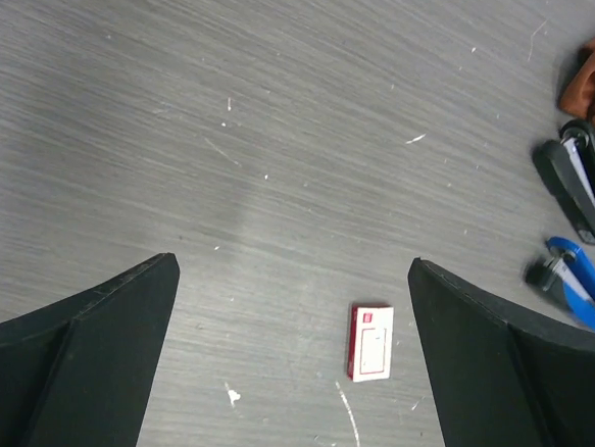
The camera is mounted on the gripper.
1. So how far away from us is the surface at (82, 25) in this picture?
approximately 29.0 centimetres
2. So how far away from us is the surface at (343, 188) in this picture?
approximately 37.0 centimetres
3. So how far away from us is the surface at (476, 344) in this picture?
approximately 9.5 centimetres
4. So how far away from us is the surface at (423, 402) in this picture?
approximately 41.2 centimetres
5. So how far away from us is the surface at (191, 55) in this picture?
approximately 31.8 centimetres
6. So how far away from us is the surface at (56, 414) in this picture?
approximately 7.6 centimetres
